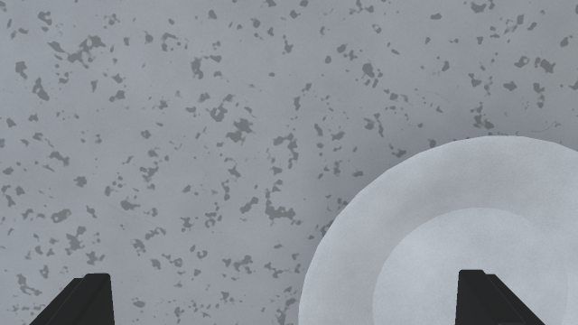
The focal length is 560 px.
wrist view, how much up or down to line the jaws with the point at (4, 45), in cm? Roughly is fine.

Up by 6 centimeters.

Forward distance along the gripper's axis, fingertips to the plate at pixel (452, 230), in cm? Roughly is fine.

Around 12 centimeters.

For the fingers to point straight at the point at (14, 147), how much horizontal and vertical travel is needed, in cm? Roughly is fine.

Left by 12 centimeters, up by 2 centimeters.

